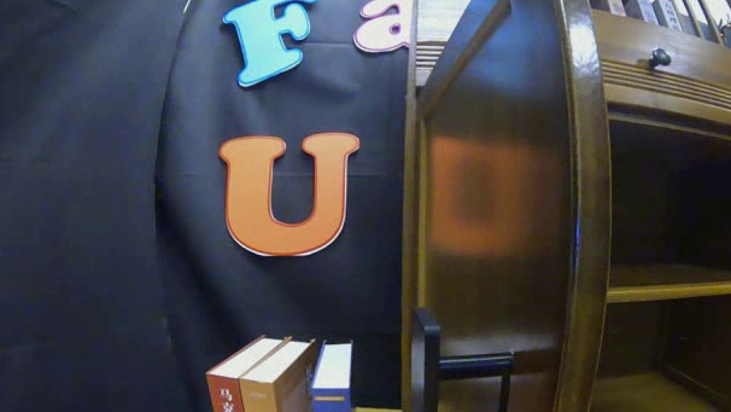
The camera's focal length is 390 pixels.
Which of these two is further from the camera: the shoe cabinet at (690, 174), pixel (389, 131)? Pixel (389, 131).
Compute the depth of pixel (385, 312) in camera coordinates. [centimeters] Looks like 78.0 centimeters.
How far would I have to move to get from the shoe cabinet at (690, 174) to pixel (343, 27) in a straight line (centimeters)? Around 83.6 centimeters.
